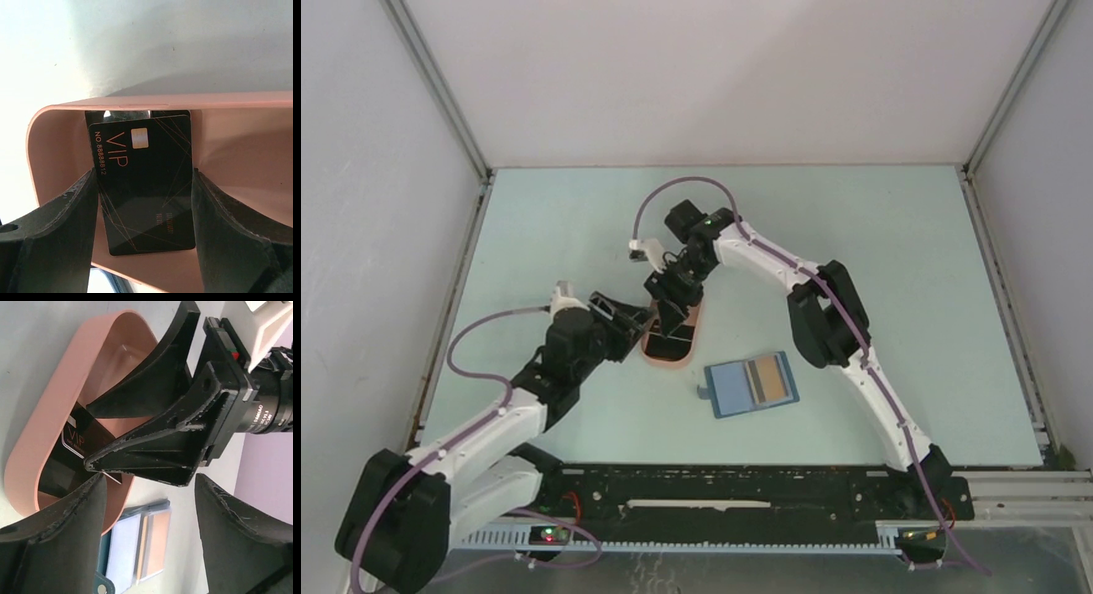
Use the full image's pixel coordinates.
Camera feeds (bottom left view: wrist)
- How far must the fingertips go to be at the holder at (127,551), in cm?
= 20.0
